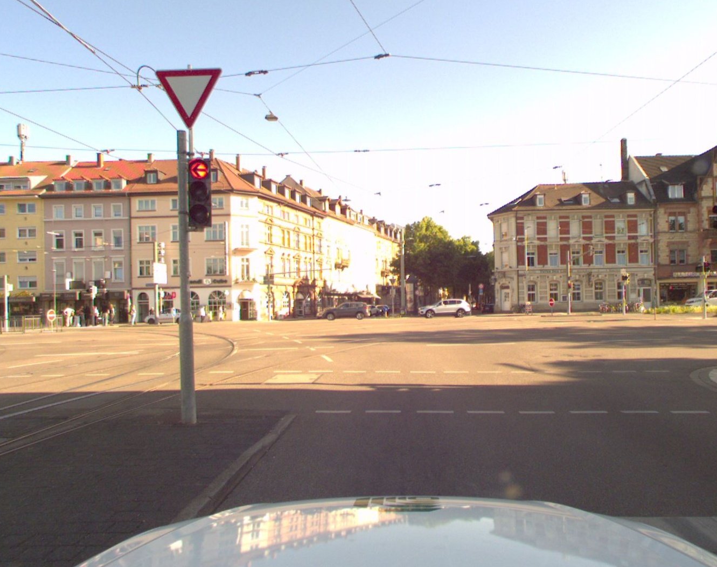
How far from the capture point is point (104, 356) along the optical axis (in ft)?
50.7

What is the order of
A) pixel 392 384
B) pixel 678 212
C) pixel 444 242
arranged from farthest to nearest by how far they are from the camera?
pixel 444 242
pixel 678 212
pixel 392 384

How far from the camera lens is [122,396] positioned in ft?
27.6

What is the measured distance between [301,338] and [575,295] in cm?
4493

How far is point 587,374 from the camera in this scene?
986cm

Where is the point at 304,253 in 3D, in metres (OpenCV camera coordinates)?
(-7.11, -3.99, 71.93)

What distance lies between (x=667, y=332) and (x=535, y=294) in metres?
38.1

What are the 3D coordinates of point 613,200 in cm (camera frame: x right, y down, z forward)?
(3066, -978, 6085)

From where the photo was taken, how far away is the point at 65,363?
13768 mm

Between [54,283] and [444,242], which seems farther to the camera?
[444,242]

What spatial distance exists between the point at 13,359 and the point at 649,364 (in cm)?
1688

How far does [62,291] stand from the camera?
6045 centimetres

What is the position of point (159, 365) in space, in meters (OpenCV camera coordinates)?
(-4.67, 1.95, 12.71)

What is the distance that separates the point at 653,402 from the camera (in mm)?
7299

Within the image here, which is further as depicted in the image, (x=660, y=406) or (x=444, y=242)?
(x=444, y=242)

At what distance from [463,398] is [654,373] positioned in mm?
4826

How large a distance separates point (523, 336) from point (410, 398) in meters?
12.7

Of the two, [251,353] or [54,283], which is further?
[54,283]

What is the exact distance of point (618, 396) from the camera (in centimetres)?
765

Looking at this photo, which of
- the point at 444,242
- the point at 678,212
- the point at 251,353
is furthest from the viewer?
the point at 444,242

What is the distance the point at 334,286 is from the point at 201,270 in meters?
25.1

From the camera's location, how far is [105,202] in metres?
60.6

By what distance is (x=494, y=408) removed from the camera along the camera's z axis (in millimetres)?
7054
